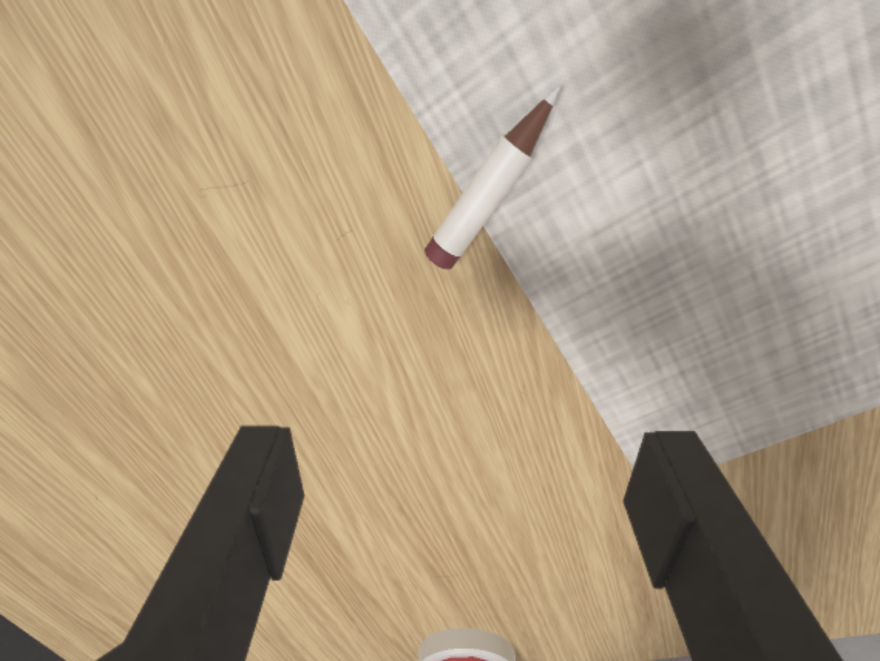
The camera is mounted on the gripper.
What is the current distance between the fingertips and the marker @ column 488, row 186 (inches)?
Answer:
6.3
how far sideways is point column 490, row 128 from the tool tip
In inches, please.
Answer:
0.6 to the right
find the forward offset of point column 490, row 128 from the fingertips along the approach axis
In inches, please.
Answer:
6.9
Please estimate how far point column 445, row 499 lies ahead of the gripper tips along its pointing axis. In inches, please.
Answer:
6.7
gripper has to go right for point column 73, row 5? Yes or no?
Answer:
No
